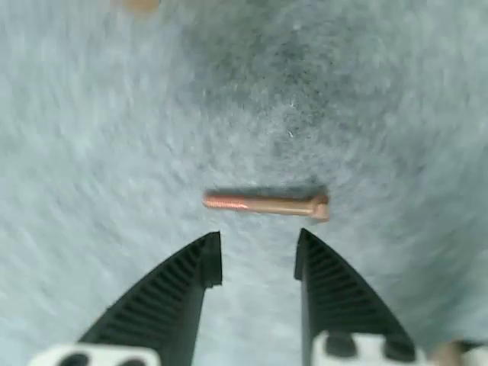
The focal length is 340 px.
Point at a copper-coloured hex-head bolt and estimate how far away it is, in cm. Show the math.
Location: (316, 207)
Opposite edges: (206, 207), (328, 208)
Apparent span = sqrt((328 - 206)^2 + (208 - 207)^2) = 122 px
True span: about 7.5 cm
Distance = focal length * true span / apparent span = 340 * 7.5 / 122 = 20.9 cm
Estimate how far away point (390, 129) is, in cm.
19.1
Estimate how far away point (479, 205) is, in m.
0.19
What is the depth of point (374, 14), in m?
0.18
